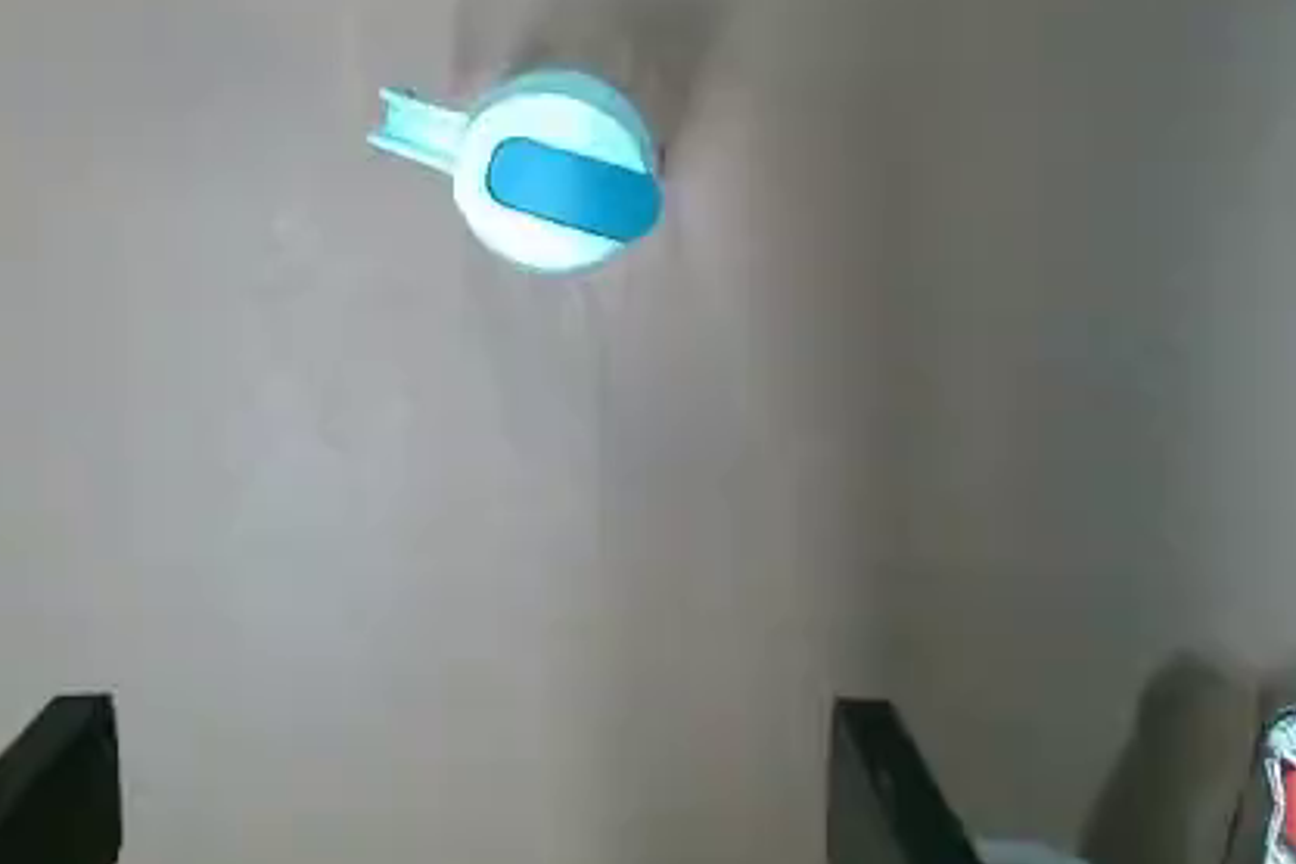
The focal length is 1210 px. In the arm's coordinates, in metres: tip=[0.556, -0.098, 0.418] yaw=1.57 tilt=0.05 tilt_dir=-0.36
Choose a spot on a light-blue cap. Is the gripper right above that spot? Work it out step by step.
Light-blue cap: at (548, 175)
Going straight down, the gripper lands at: (558, 283)
Offset right in the picture ≈ 0.003 m
Offset up in the picture ≈ 0.060 m
Picture right, in the arm's axes = (cos(yaw), sin(yaw)) = (cos(1.57), sin(1.57)) = (0.001, 1.000)
Picture up, in the arm's axes = (-sin(yaw), cos(yaw)) = (-1.000, 0.001)
Move = offset right × picture right + offset up × picture up = 0.003 × (0.001, 1.000) + 0.060 × (-1.000, 0.001) = (-0.060, 0.003) m
Goal = tip + move = (0.556, -0.098) + (-0.060, 0.003) = (0.496, -0.095) m
Length of the move = √((-0.060)² + 0.003²) = 0.060 m
Lined up (within 0.02 m)? 0.060 ≥ 0.02, so no
